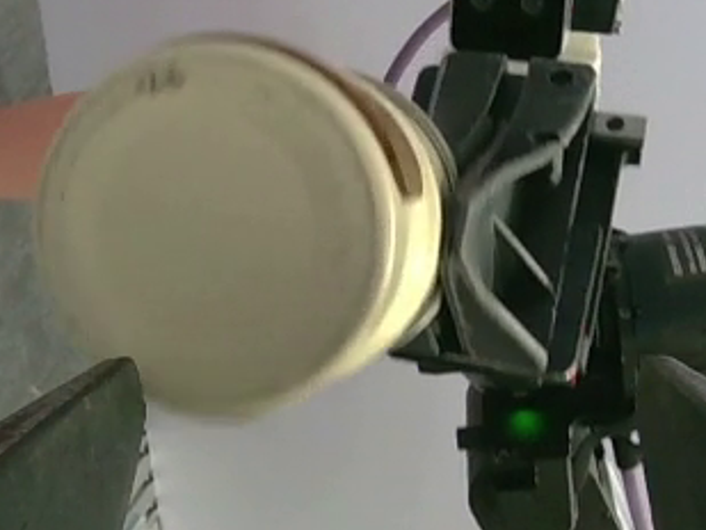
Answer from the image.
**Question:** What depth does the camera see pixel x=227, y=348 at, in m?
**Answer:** roughly 0.156 m

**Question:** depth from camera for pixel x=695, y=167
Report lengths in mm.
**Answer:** roughly 720 mm

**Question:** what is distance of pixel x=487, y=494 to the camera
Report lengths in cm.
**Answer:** roughly 38.2 cm

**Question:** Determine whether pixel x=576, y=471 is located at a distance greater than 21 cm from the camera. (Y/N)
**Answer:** Y

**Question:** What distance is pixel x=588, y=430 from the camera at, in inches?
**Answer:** roughly 14.5 in

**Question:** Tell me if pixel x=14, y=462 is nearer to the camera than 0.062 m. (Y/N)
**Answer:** N

